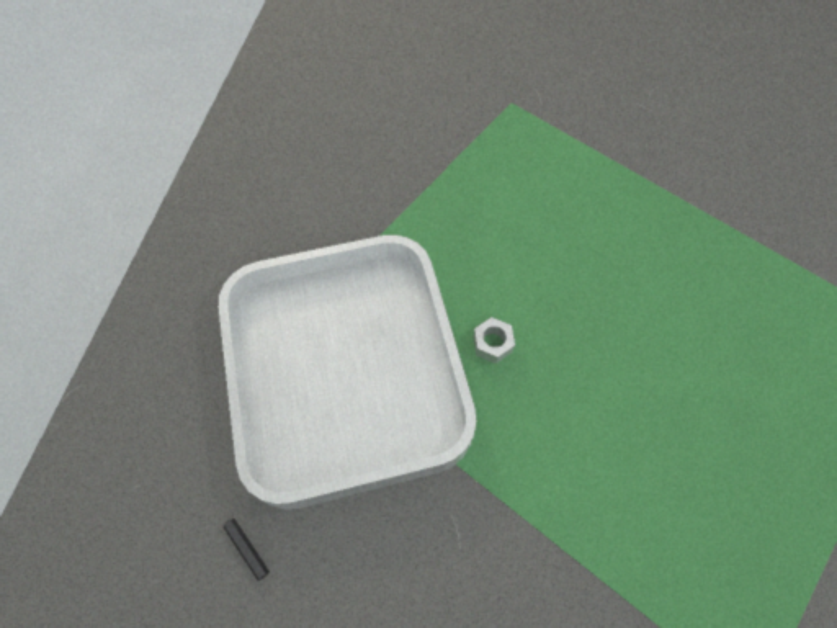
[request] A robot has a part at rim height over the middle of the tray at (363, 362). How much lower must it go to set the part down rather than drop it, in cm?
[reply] 2.0
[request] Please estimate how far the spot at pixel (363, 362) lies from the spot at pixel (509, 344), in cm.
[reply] 10.1
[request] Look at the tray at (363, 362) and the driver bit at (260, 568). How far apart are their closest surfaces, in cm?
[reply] 1.8
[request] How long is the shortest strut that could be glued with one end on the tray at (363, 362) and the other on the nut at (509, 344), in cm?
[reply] 1.6
